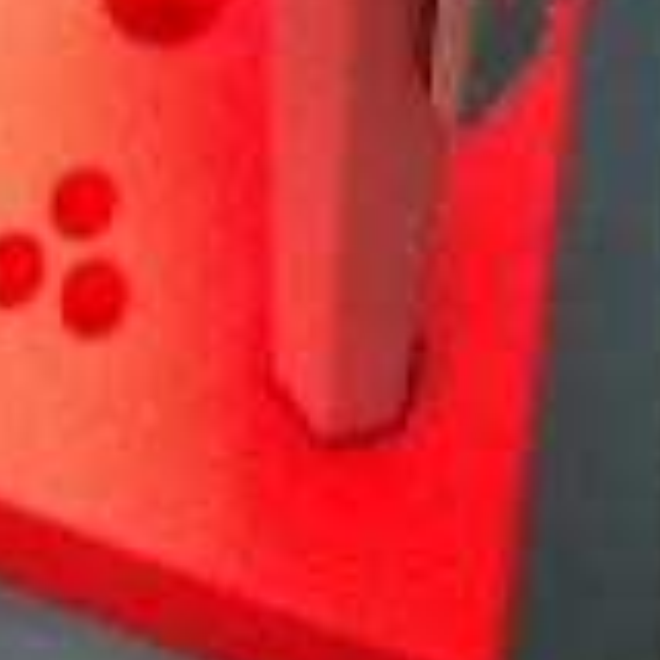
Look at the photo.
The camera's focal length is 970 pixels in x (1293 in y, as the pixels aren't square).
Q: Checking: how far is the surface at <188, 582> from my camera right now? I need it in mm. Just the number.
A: 204
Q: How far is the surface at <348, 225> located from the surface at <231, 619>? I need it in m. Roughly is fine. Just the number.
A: 0.08
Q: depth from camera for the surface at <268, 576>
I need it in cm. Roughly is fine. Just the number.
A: 20
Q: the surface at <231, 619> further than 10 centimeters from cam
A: Yes.
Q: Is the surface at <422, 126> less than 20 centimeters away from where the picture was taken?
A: Yes.
